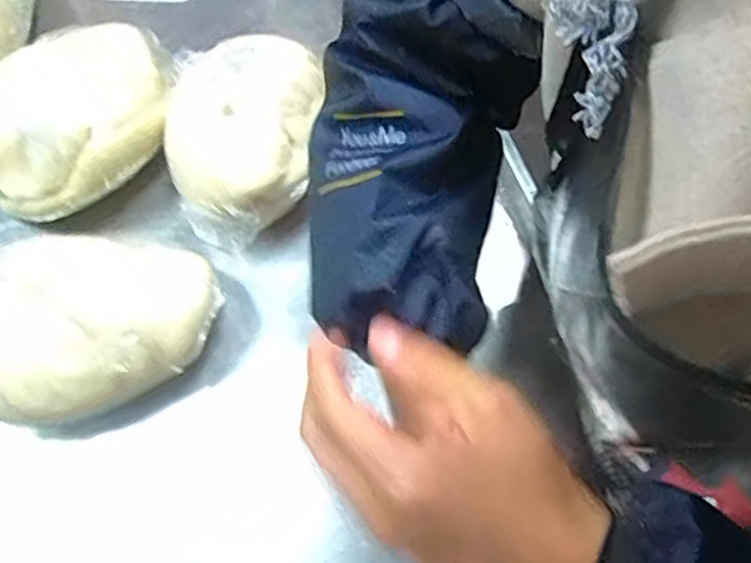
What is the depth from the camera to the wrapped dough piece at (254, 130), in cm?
58.5
